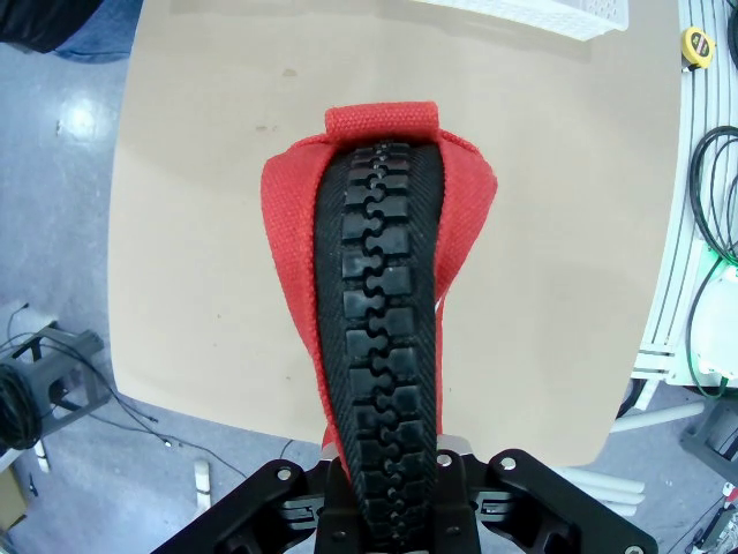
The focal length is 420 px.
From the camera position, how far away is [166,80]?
35.7 centimetres

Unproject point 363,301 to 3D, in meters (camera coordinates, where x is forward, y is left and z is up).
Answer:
(0.081, 0.001, -0.004)

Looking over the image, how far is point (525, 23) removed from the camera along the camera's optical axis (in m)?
0.325

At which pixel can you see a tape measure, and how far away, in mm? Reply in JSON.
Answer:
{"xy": [692, 45], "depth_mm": 392}

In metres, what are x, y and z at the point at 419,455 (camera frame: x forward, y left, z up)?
(0.084, -0.011, -0.037)

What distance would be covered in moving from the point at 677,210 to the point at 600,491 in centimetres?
147.6

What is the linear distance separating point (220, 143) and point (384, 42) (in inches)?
7.19

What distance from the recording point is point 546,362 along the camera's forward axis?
401 millimetres

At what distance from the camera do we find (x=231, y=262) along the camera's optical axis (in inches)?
15.60

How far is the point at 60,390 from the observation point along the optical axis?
138.4 cm

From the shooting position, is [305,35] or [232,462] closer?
[305,35]

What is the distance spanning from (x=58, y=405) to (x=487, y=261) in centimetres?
180.8

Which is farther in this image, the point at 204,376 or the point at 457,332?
the point at 204,376

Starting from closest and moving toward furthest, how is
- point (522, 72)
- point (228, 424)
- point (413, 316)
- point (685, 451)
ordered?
point (413, 316) → point (522, 72) → point (228, 424) → point (685, 451)

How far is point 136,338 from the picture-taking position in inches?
16.68

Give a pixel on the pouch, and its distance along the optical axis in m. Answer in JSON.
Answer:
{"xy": [293, 289], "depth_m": 0.095}

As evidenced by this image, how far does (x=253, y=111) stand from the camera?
0.362 meters

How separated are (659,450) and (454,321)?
1698 millimetres

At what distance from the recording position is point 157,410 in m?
1.433
